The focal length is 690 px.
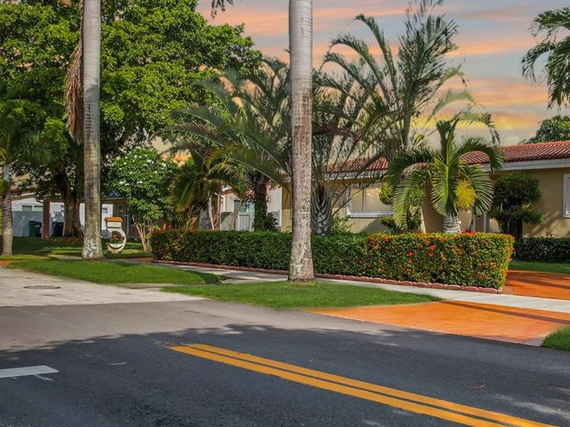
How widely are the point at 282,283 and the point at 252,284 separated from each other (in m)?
0.70

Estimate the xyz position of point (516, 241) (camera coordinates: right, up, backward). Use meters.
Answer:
(8.28, -1.03, -24.40)

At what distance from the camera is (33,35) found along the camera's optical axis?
29446 mm

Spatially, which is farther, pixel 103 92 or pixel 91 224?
pixel 103 92

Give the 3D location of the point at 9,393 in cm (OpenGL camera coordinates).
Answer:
(-231, -152, -583)

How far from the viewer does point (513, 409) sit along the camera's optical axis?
5.27 m

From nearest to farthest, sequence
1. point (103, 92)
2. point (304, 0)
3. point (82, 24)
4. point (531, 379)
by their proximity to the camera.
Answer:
point (531, 379), point (304, 0), point (82, 24), point (103, 92)

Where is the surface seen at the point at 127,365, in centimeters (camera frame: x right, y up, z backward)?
(-158, -154, -694)

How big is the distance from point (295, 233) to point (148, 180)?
548 inches

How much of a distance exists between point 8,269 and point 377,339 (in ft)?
52.0

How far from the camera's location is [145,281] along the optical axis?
57.1 feet

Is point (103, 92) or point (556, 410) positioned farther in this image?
point (103, 92)

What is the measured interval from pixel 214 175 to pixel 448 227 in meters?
10.4

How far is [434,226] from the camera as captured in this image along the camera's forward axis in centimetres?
2786

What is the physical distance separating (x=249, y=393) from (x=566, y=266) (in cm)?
1802

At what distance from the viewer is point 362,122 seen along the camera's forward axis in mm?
17790

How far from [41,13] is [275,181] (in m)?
15.6

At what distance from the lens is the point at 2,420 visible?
4.99 metres

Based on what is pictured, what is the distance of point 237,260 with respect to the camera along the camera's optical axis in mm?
21524

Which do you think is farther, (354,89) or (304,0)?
(354,89)

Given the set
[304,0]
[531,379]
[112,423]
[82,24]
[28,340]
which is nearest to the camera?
[112,423]

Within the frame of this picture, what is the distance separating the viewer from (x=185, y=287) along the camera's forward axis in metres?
15.7

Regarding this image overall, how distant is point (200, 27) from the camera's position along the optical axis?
30873 millimetres
